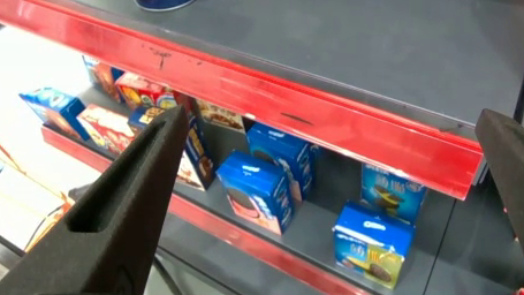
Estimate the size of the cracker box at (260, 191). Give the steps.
Actual size ~ 13.9 cm
Endpoints: (218, 172), (293, 207)
Size in the image = sqrt((293 - 218)**2 + (207 - 172)**2) = 83 px
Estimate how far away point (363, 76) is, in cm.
26.7
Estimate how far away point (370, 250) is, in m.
0.52
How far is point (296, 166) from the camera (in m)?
0.61
